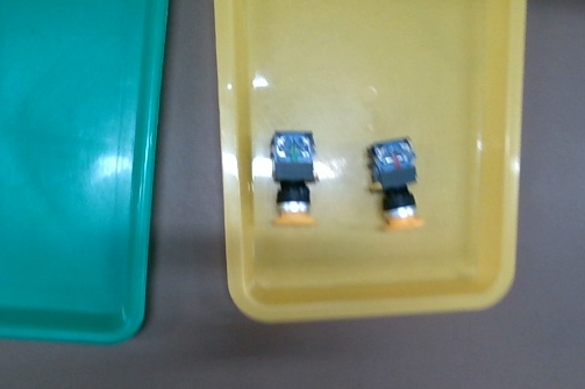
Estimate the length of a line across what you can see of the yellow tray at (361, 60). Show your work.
Real size ≈ 26.3 cm
Edges: (222, 149), (518, 149)
Size in pixels = 518 - 222 = 296 px
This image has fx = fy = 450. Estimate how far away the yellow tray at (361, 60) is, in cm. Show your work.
Depth = focal length · real size / size in pixels = 450 · 26.3 / 296 = 40.0 cm
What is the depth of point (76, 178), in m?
0.38
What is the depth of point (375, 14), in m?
0.40
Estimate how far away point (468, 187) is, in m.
0.43
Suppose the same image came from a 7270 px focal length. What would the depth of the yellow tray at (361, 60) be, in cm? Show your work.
Depth = focal length · real size / size in pixels = 7270 · 26.3 / 296 = 645.9 cm
